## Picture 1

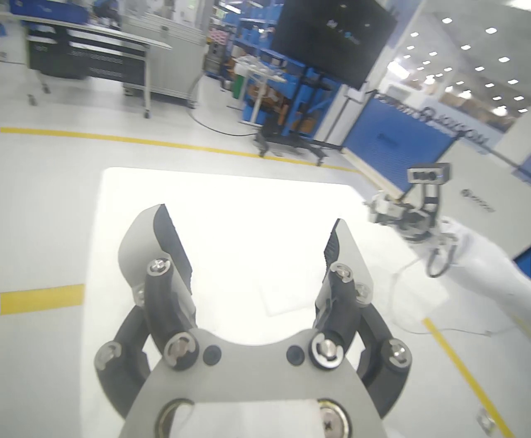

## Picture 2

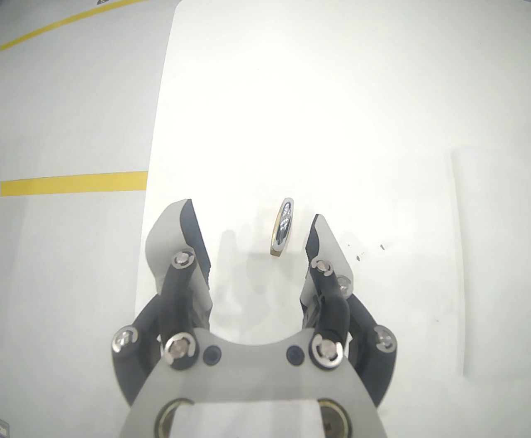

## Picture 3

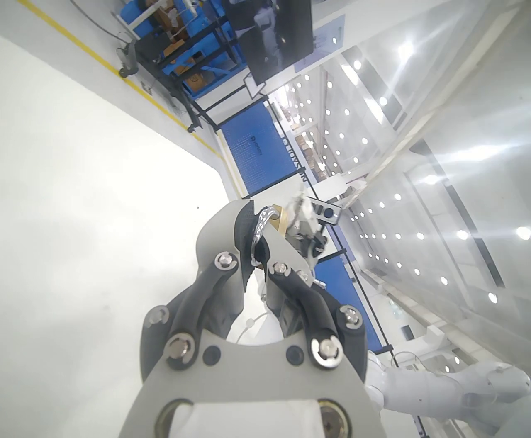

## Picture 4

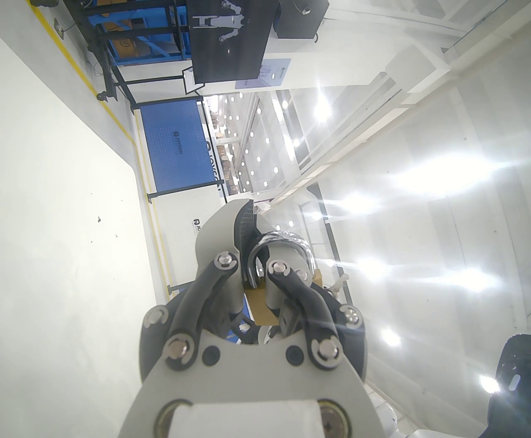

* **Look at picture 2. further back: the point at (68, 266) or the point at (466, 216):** the point at (68, 266)
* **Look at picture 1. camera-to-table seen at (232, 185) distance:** 63.4 cm
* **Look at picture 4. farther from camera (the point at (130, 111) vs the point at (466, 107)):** the point at (466, 107)
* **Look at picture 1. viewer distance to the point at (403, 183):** 302.3 cm
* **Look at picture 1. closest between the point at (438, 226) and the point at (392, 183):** the point at (438, 226)
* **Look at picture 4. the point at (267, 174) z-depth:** 736.0 cm
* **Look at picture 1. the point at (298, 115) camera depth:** 307.6 cm
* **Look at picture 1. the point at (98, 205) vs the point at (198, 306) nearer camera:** the point at (198, 306)
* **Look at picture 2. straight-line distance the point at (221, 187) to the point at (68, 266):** 116.7 cm
